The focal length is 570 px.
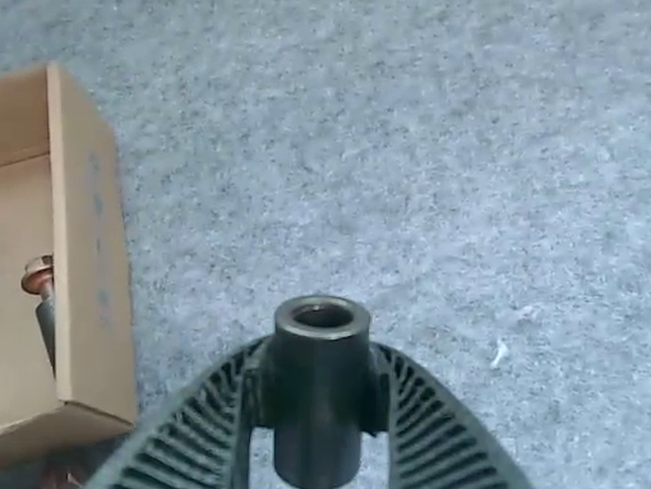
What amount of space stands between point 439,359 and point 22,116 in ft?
0.76

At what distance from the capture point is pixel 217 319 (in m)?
0.24

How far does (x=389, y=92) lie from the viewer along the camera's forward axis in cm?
28.4

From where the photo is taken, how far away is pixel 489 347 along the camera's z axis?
0.22 metres

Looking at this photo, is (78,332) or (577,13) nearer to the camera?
(78,332)

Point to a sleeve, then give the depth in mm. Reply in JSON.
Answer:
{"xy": [318, 418], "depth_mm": 110}

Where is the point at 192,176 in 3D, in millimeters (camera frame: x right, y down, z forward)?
(-64, -33, 281)

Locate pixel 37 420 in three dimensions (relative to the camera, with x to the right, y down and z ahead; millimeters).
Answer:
(-93, 57, 191)

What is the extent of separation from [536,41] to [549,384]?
0.562ft

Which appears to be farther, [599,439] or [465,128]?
[465,128]

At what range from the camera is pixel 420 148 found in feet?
0.87

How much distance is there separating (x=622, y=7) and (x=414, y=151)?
0.438 ft

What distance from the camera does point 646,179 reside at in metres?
0.24

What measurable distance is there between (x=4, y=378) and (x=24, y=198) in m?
0.09

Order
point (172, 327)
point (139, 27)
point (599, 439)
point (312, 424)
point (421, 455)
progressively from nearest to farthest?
point (421, 455) → point (312, 424) → point (599, 439) → point (172, 327) → point (139, 27)

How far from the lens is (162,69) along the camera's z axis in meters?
0.32

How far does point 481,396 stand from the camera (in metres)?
0.21

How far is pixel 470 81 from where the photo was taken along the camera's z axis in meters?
0.28
